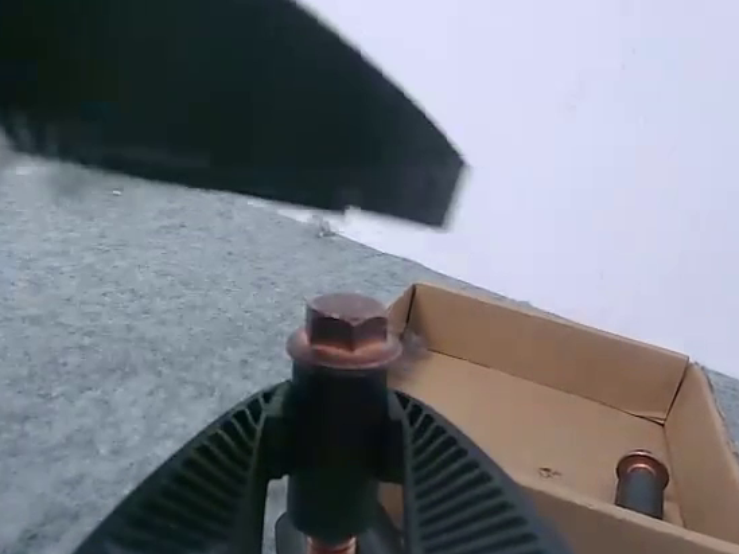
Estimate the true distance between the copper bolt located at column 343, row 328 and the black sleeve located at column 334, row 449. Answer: About 0.9in
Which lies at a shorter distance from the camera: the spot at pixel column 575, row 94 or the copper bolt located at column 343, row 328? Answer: The copper bolt located at column 343, row 328
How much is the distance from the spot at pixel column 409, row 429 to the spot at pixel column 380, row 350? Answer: About 0.6in
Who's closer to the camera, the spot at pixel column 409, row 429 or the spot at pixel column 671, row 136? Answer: The spot at pixel column 409, row 429
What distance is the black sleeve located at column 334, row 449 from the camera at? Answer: About 4.3in
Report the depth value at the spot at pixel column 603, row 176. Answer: About 17.9in
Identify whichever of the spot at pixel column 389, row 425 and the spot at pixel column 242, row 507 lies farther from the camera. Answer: The spot at pixel column 389, row 425
